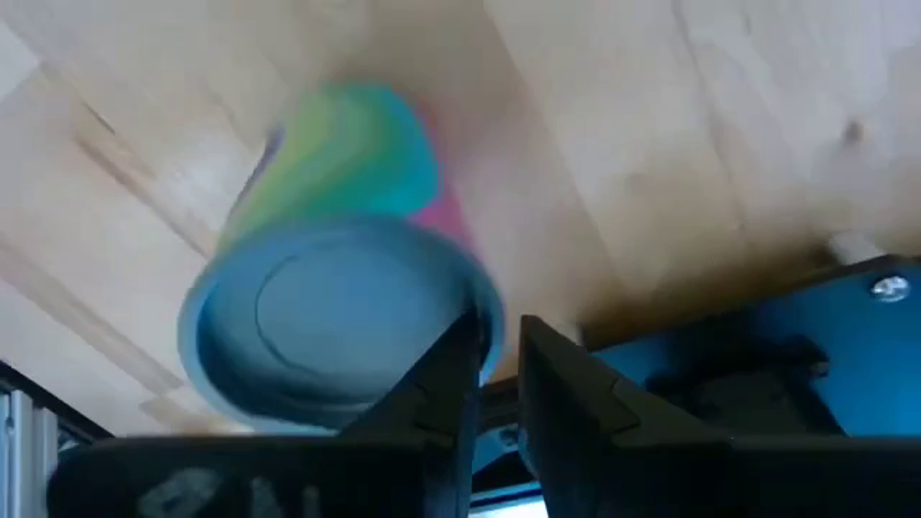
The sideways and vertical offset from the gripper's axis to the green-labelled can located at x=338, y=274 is four centimetres to the left and one centimetre up.
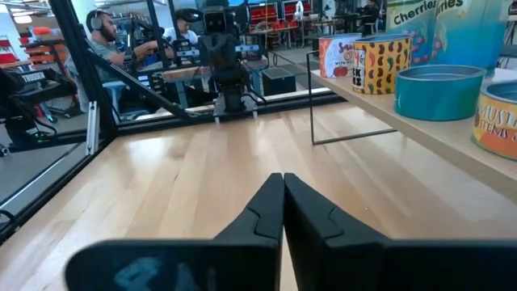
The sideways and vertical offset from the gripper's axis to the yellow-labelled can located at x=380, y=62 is twelve centimetres to the right and four centimetres up.
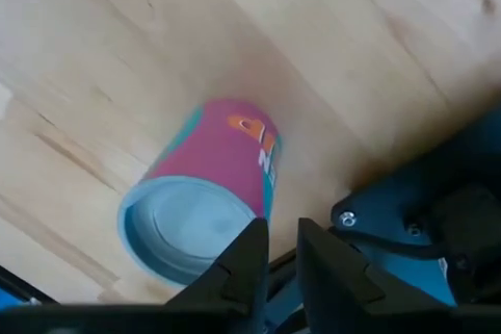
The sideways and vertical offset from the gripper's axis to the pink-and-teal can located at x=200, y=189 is three centimetres to the left and zero centimetres up.
